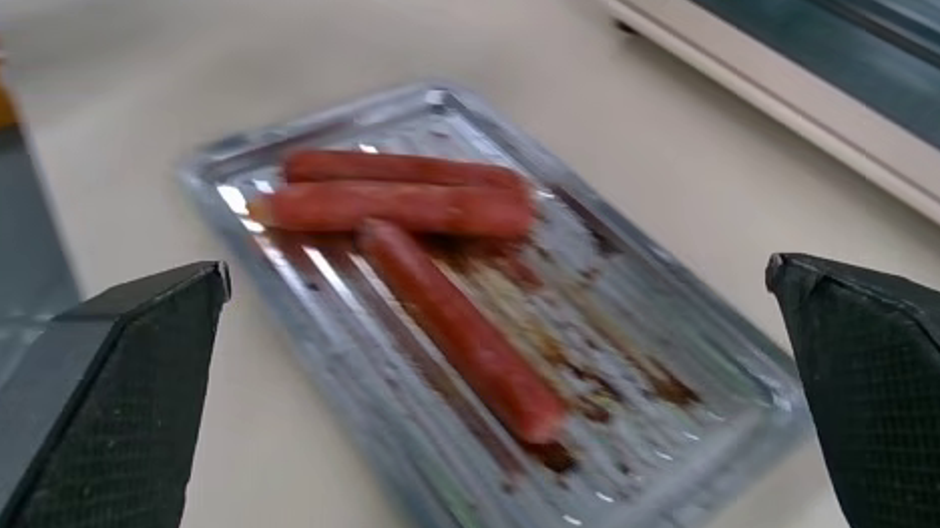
For a product photo, which of the sausage tray seen at [687, 404] or the reddish-brown sausage would fit in the smaller light tent? the reddish-brown sausage
Placing ten identical items end to end, which would make the longer row: ten of the sausage tray seen at [687, 404] or the reddish-brown sausage? the sausage tray
Suppose a robot drags the sausage tray seen at [687, 404] a little to the left. Relative to the image, is that toward the centre or away from the centre? toward the centre
